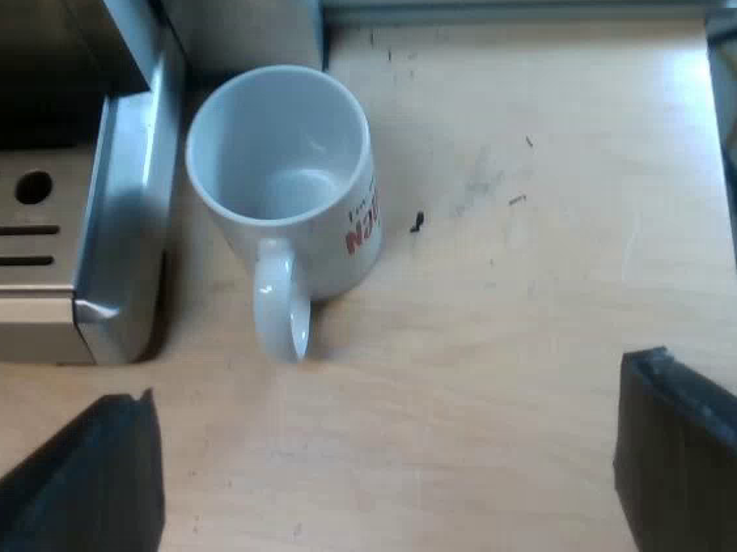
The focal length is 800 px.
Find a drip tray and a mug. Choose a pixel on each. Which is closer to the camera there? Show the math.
Drip tray: pixel (121, 251), depth ≈ 38.2 cm
Mug: pixel (284, 173), depth ≈ 42.9 cm
Comparison: 38.2 < 42.9
Closer to the camera: drip tray
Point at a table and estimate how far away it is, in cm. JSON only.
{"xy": [533, 317], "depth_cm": 40.8}
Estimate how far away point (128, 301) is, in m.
0.376
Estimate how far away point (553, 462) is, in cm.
37.9
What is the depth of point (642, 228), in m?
0.422
